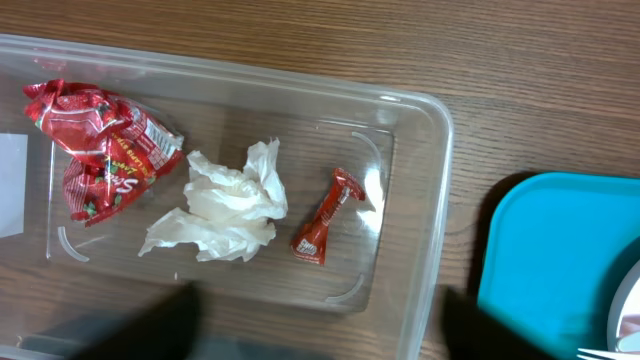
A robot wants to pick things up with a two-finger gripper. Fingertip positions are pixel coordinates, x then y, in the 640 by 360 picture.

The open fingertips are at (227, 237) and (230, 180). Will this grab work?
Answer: No

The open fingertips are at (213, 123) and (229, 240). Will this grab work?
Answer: No

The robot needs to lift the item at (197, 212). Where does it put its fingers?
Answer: [[222, 263], [235, 152]]

